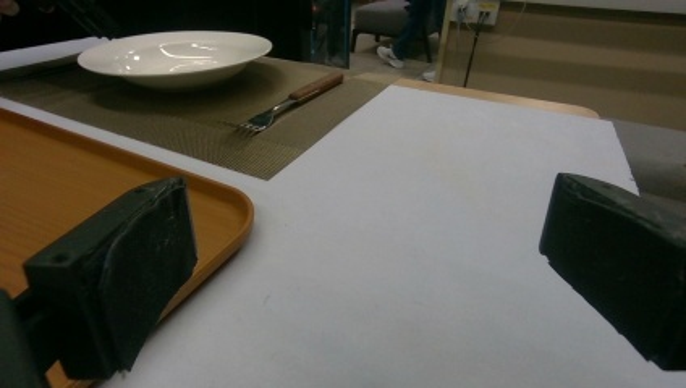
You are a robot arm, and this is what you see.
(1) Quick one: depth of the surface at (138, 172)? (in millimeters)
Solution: Maybe 248 mm.
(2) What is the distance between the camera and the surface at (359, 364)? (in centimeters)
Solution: 13.9 cm or so.
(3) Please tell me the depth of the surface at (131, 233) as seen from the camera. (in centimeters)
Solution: 6.2 cm from the camera.
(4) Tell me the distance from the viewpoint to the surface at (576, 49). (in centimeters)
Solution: About 125.4 cm.
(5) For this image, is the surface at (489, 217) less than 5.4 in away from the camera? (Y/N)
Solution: N
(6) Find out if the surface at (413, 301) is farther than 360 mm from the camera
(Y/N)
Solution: N
